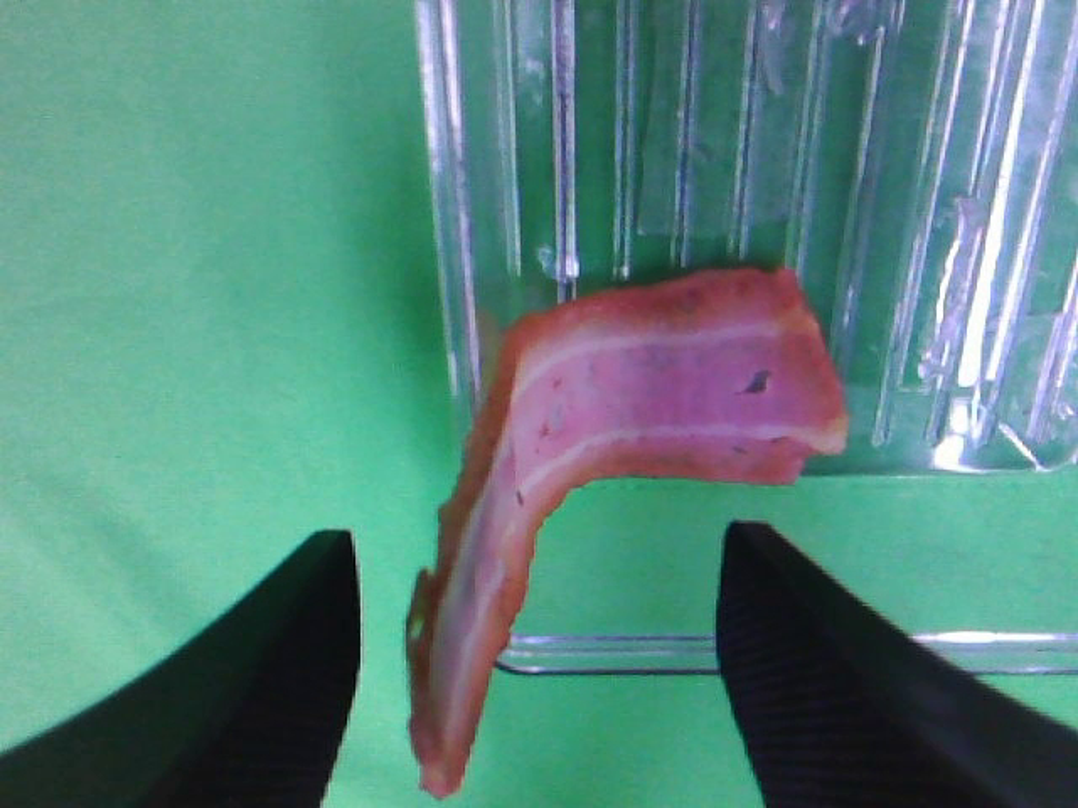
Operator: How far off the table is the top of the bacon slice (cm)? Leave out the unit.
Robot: 8.4
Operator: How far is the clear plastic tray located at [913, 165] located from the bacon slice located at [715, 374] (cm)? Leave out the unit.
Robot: 5.3
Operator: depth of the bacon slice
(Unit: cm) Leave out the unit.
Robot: 16.8
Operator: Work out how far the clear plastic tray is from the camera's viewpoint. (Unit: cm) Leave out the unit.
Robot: 15.3
